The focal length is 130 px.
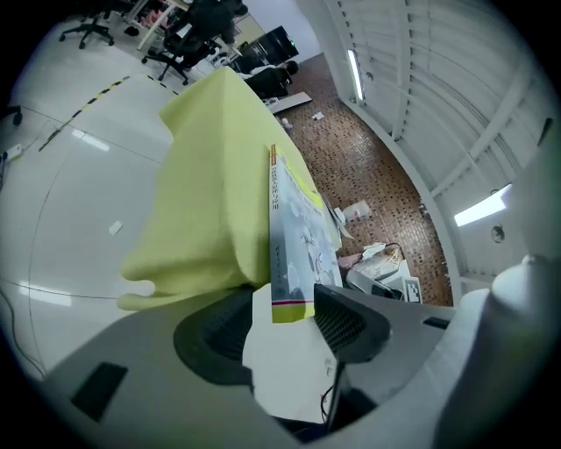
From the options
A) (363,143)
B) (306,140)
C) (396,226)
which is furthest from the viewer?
(306,140)

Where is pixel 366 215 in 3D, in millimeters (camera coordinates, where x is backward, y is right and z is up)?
(-2257, 1583, 145)

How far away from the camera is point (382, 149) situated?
2.399 metres

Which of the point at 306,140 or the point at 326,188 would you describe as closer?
the point at 326,188

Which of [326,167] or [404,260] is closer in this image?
[404,260]

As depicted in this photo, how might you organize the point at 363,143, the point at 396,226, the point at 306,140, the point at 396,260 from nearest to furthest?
1. the point at 396,260
2. the point at 396,226
3. the point at 363,143
4. the point at 306,140

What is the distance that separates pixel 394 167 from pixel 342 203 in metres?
1.444

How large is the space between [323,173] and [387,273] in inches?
95.70

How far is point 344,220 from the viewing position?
2363 millimetres

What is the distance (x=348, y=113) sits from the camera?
293.2cm

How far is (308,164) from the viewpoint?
125.25 inches

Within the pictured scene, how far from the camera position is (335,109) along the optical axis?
3.146 meters

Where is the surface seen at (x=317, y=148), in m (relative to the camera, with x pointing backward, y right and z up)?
(-3.159, 0.918, 1.954)

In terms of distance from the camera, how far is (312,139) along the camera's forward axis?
10.790ft

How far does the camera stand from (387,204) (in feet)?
7.285

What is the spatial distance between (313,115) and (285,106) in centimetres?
116.0

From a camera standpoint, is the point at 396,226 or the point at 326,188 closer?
the point at 396,226

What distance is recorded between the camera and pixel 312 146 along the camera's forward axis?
10.639 ft

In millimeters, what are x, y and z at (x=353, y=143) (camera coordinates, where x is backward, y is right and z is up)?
(-2748, 1741, 1958)

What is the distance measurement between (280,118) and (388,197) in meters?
4.184

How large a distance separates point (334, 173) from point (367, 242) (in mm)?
1686

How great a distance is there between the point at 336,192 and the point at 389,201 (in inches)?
44.38

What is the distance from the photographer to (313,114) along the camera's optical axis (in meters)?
3.458
